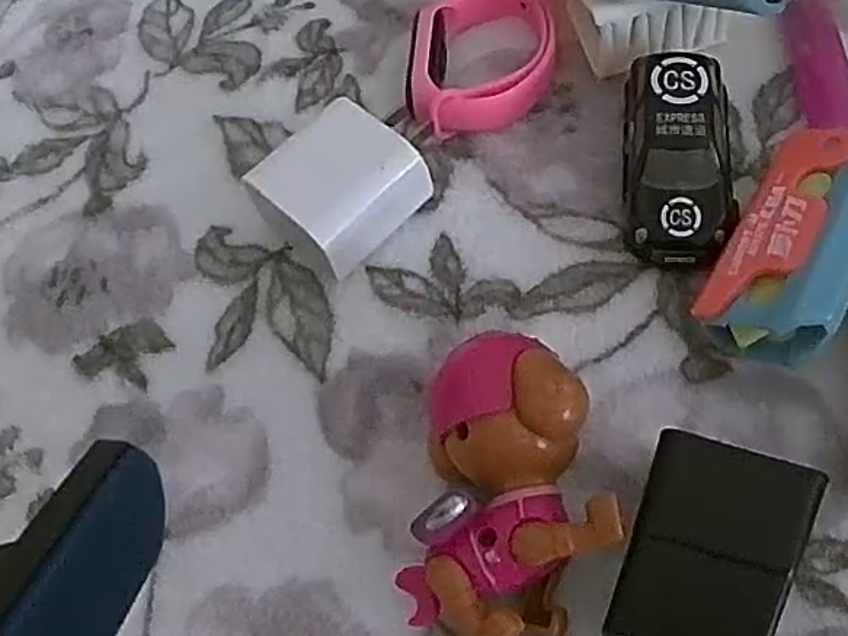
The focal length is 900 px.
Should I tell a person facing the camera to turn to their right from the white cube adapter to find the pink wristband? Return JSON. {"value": "no"}
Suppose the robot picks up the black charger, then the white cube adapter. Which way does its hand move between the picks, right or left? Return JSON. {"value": "left"}
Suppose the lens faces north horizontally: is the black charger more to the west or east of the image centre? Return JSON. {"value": "east"}
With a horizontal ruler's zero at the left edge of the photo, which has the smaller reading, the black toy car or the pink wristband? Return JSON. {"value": "the pink wristband"}
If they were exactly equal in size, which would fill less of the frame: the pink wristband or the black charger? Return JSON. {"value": "the pink wristband"}
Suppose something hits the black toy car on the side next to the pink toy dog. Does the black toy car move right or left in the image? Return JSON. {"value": "right"}
